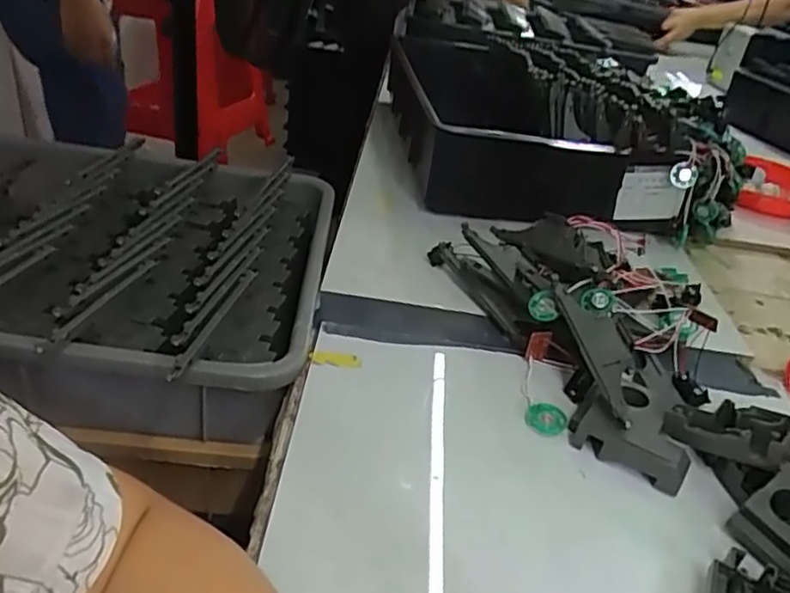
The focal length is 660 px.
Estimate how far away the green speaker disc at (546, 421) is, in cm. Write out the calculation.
Edges: (524, 418), (567, 418)
True span ≈ 3.1 cm
Span in pixels = 567 - 524 = 43 px
Distance from the camera = focal length · true span / span in pixels = 660 · 3.1 / 43 = 47.6 cm
